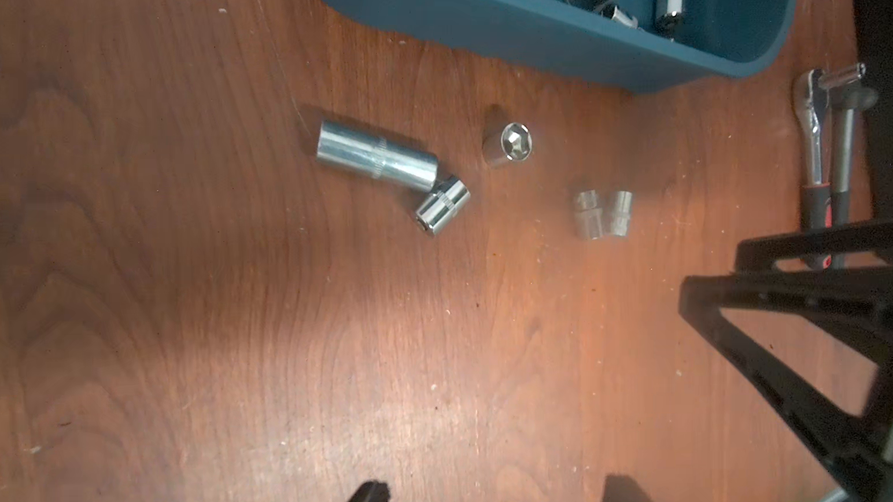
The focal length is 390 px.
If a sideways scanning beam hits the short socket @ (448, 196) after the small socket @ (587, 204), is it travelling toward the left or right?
left
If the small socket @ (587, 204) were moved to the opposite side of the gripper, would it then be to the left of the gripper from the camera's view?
yes
